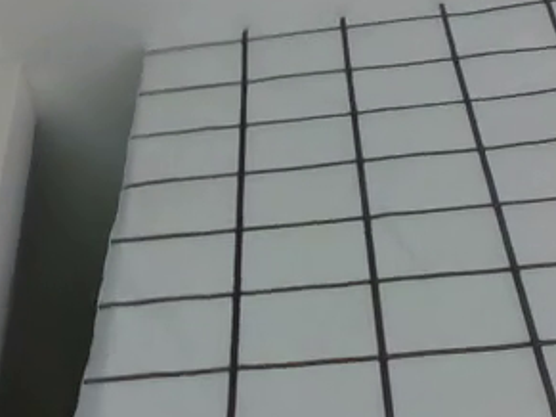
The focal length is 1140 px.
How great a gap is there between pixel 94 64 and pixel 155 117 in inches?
3.40

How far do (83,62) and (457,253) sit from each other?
10.24 inches

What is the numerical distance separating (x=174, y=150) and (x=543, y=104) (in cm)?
15.8

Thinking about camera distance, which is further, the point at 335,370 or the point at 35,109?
the point at 35,109

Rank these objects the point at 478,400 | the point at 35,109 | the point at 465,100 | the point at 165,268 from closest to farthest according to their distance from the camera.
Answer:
the point at 478,400 → the point at 165,268 → the point at 465,100 → the point at 35,109

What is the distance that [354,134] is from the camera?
48.7 centimetres

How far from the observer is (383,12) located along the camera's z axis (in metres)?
0.575

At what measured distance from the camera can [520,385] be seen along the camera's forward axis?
35.2cm

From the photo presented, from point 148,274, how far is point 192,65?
0.539ft

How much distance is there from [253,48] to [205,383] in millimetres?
238

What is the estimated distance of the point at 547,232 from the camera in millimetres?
415

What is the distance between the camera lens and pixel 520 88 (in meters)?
0.501

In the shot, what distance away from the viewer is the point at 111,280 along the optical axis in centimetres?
42.3

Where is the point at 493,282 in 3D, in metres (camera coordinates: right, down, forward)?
(0.075, 0.025, 0.395)

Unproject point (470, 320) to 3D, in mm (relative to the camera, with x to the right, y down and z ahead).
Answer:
(64, 37, 380)

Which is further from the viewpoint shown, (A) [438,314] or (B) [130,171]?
(B) [130,171]

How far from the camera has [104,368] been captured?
380mm

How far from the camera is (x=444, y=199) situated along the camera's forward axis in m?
0.440

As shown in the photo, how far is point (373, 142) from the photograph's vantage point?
0.480m

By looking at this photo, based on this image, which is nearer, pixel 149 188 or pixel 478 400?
pixel 478 400

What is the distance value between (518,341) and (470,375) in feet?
0.074

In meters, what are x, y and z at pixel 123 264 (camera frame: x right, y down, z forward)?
(-0.058, 0.021, 0.430)

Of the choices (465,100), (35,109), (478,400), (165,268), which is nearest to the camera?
(478,400)
